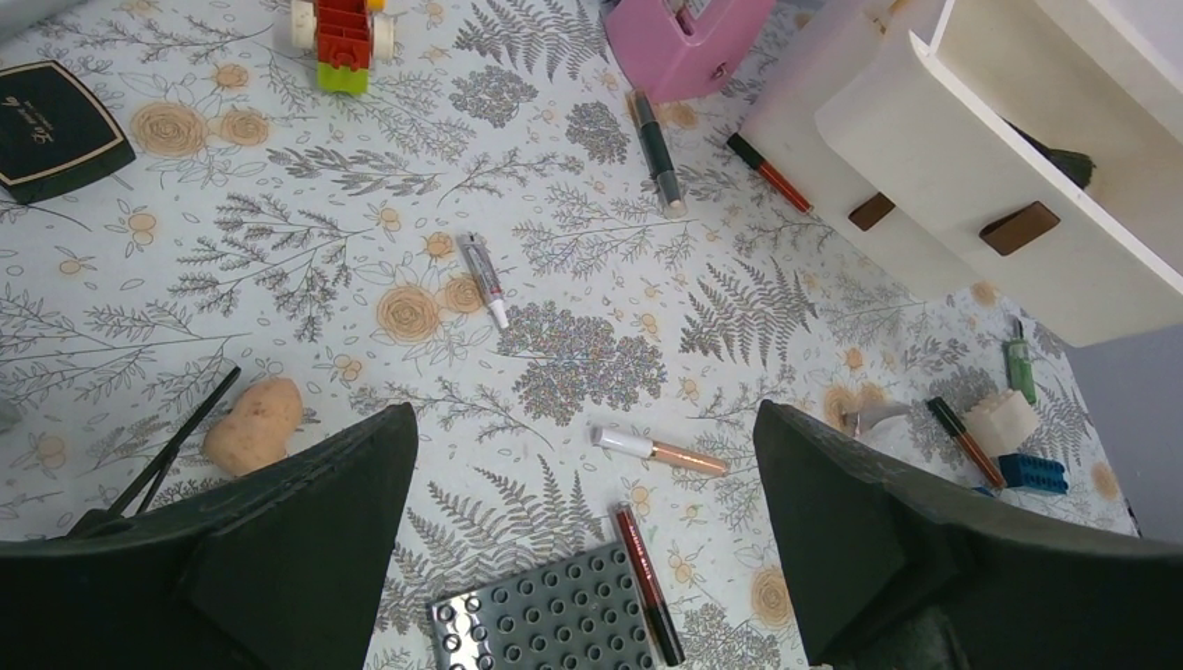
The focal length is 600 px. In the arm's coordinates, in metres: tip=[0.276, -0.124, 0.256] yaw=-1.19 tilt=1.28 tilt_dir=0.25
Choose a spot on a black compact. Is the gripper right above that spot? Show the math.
Black compact: pixel (63, 140)
Where the gripper would land: (426, 512)
Offset right in the picture: about -0.219 m
Offset up in the picture: about 0.183 m
Picture right, in the arm's axes = (cos(yaw), sin(yaw)) = (cos(-1.19), sin(-1.19)) = (0.372, -0.928)
Picture up, in the arm's axes = (-sin(yaw), cos(yaw)) = (0.928, 0.372)
Move = offset right * picture right + offset up * picture up = -0.219 * (0.372, -0.928) + 0.183 * (0.928, 0.372) = (0.088, 0.271) m
Target = tip + move = (0.276, -0.124) + (0.088, 0.271) = (0.364, 0.147) m
Length of the move = sqrt(0.088^2 + 0.271^2) = 0.285 m
Lined up (within 0.02 m)? 0.285 >= 0.02, so no
